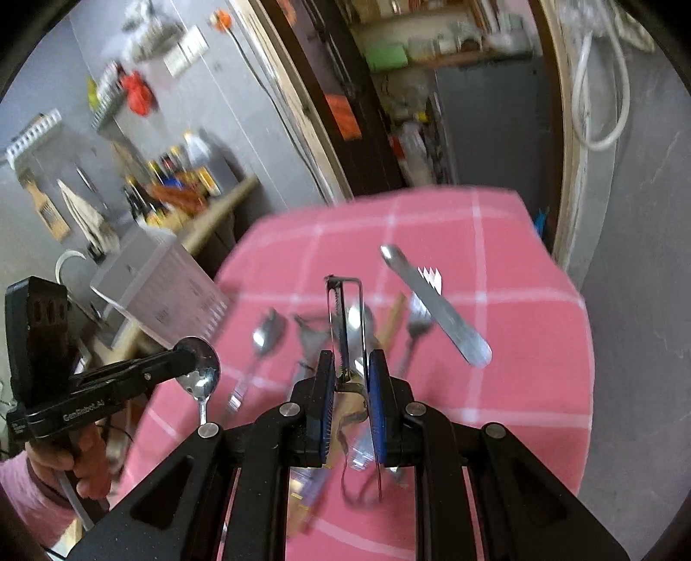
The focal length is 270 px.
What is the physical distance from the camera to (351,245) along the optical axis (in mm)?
314

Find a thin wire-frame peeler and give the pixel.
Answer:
(344, 319)

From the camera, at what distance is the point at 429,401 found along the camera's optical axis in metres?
0.169

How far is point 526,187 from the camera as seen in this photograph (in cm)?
87.2

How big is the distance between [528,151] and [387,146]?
0.831 meters

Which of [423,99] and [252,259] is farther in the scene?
[423,99]

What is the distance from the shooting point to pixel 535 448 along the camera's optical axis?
0.113 meters

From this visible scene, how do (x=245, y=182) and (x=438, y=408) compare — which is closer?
(x=438, y=408)

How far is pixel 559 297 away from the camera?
170 millimetres

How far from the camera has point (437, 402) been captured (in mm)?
165

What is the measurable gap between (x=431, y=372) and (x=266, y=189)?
79.9 centimetres

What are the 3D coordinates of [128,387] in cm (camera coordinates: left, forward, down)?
(13.8, 11.6, 6.1)

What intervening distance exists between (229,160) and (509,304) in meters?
0.867

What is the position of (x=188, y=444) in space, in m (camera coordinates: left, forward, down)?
(0.045, 0.056, 0.044)

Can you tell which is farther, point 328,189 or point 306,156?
point 328,189

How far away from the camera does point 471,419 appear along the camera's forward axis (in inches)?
5.66

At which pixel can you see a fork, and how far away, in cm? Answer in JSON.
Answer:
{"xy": [416, 328], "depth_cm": 22.1}

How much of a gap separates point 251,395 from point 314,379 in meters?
0.187

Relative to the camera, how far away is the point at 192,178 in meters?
0.755

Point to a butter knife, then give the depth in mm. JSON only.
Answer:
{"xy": [436, 302], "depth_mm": 222}
